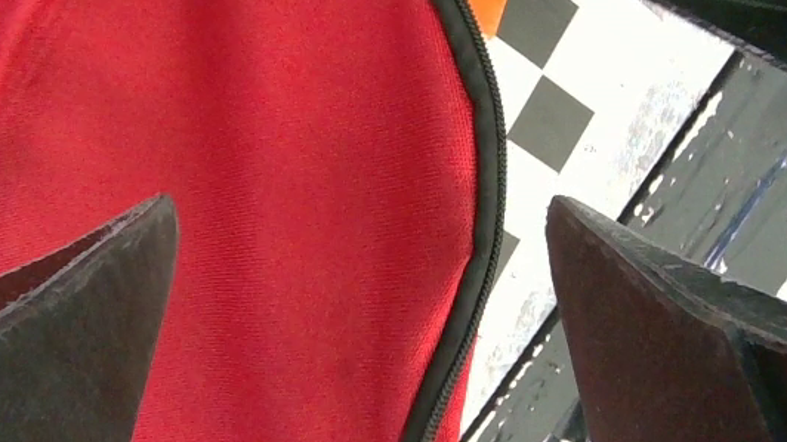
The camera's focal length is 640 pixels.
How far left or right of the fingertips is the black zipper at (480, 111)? right: 32 mm
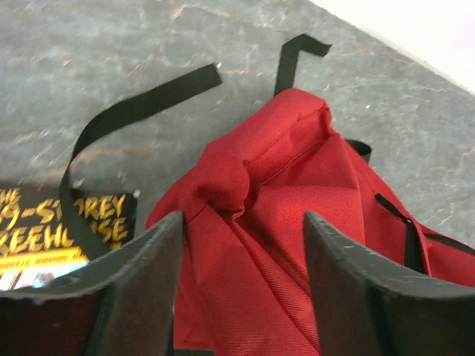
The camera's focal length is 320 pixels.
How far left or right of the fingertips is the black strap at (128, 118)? left: 119 mm
